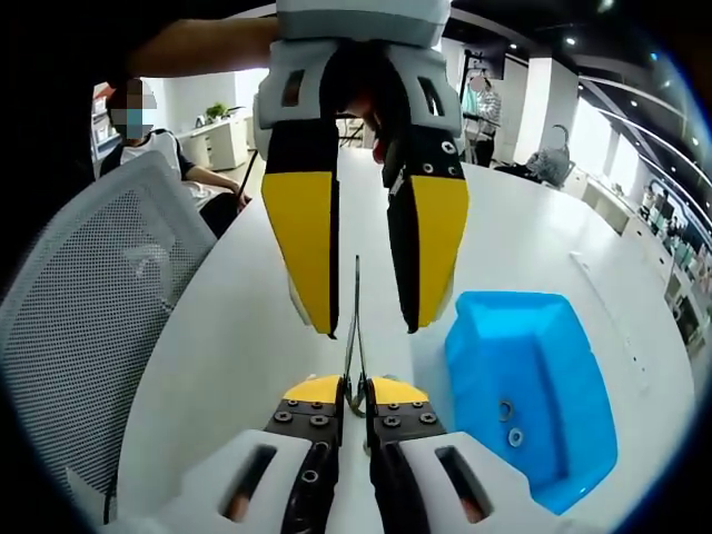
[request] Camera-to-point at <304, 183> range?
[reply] The point at <304, 183> appears at a camera distance of 2.4 inches.
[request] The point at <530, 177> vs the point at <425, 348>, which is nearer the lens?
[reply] Of the point at <425, 348> and the point at <530, 177>, the one nearer the lens is the point at <425, 348>.
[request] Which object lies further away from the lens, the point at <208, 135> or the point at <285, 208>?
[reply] Of the point at <208, 135> and the point at <285, 208>, the one with the larger depth is the point at <208, 135>.
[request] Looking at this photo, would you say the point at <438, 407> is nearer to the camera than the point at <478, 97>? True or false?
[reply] true
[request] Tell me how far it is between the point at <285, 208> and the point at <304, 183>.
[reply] The point at <304, 183> lies at a distance from the point at <285, 208> of about 0.4 inches.
